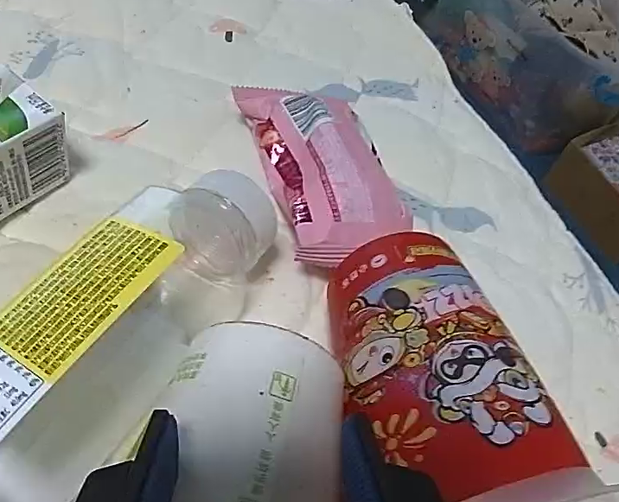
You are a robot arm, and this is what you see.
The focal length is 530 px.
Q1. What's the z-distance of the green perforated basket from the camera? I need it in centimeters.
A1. no green perforated basket in this image

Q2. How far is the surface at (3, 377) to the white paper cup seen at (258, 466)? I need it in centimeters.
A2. 7.0 centimetres

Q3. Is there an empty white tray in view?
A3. no

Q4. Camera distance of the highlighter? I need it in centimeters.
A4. can't see any highlighter

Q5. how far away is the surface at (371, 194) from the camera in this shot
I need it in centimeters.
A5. 23.2 centimetres

